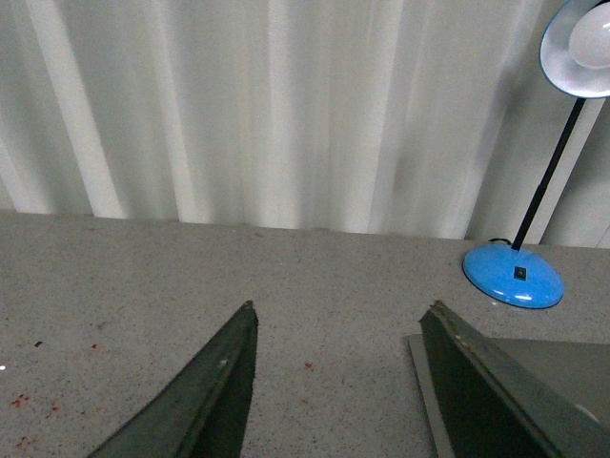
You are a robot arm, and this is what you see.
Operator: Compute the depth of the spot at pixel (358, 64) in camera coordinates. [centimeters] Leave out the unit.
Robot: 52.4
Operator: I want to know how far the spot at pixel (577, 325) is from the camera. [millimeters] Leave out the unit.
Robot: 496
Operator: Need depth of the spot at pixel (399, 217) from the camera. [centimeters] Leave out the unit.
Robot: 67.6
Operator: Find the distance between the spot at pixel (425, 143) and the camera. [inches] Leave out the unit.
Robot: 23.9
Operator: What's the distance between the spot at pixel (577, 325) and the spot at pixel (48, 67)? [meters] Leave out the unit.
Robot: 0.804
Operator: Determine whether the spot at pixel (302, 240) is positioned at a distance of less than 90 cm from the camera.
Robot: yes
